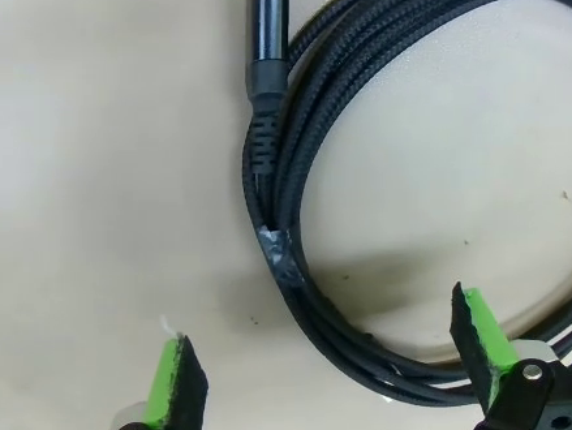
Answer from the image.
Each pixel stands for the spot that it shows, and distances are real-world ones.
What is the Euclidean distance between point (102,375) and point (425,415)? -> 14.6 cm
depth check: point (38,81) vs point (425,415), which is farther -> point (425,415)
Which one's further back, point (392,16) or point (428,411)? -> point (428,411)
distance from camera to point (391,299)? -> 17.2 cm
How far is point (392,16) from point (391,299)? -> 10.1 cm
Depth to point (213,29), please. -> 12.9 cm
